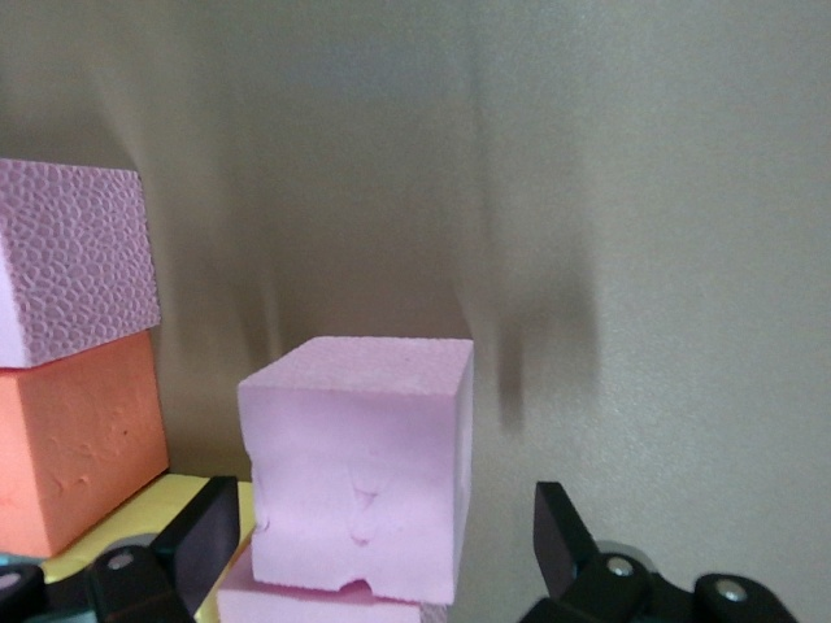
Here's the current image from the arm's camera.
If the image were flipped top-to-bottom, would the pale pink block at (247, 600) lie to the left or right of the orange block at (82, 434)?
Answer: right
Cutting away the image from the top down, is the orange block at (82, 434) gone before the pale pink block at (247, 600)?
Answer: yes
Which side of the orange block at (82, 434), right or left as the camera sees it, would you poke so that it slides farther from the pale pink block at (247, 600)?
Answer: right
